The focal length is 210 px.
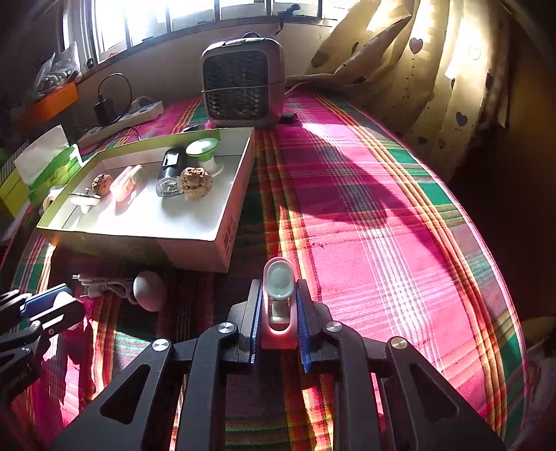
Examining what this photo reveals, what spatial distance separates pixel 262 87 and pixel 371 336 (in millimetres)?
276

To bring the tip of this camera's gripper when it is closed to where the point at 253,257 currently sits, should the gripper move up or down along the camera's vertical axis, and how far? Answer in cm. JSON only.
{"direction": "up", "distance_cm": 2.0}

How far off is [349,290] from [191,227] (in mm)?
125

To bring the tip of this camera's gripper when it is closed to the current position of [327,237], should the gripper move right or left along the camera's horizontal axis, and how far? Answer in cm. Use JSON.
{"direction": "right", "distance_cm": 3.6}

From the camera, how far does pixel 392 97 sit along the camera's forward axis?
19.16 inches

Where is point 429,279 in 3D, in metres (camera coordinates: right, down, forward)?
(0.113, 0.034, 0.126)

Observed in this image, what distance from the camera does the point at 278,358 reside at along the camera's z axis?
0.10 m

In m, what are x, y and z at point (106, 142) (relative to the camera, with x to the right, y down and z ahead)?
(-0.375, -0.201, 0.329)

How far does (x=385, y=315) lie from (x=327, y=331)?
0.06 m

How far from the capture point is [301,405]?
8.4 centimetres

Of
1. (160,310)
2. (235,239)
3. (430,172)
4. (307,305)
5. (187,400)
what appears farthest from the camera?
(430,172)

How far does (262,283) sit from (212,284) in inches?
1.65

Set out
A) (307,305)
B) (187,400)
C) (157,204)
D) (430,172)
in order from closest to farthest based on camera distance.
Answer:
1. (187,400)
2. (307,305)
3. (157,204)
4. (430,172)

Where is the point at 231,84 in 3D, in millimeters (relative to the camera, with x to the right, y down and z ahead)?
(-58, -192, 223)

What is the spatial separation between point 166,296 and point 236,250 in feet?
0.19

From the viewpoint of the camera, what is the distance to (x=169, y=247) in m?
0.12

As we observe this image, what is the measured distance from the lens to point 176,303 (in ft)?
0.40

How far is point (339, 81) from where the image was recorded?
391 millimetres

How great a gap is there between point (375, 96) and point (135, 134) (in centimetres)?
66.9

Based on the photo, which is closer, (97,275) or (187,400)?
(187,400)

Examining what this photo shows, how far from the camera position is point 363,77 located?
0.38 meters

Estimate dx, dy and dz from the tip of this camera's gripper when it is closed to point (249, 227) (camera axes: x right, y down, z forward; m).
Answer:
(-0.021, -0.040, 0.032)

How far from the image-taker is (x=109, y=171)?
0.23 metres

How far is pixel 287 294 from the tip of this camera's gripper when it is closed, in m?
0.03

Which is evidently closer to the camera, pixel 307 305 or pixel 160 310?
pixel 307 305

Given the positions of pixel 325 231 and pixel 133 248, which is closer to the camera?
pixel 133 248

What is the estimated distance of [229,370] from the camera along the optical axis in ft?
0.21
